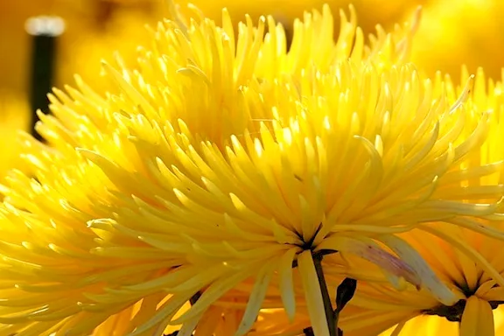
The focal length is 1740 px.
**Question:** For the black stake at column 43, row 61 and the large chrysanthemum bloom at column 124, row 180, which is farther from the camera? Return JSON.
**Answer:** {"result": "black stake"}

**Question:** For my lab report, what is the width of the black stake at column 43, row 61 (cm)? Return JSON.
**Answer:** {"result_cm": 1}

